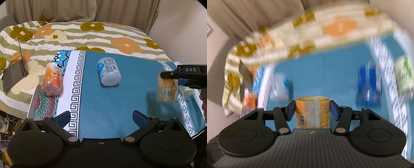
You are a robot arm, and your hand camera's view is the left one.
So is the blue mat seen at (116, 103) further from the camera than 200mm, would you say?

yes

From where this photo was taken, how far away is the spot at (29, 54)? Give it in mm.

The spot at (29, 54) has a depth from the camera of 618mm.

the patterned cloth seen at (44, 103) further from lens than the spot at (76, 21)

no

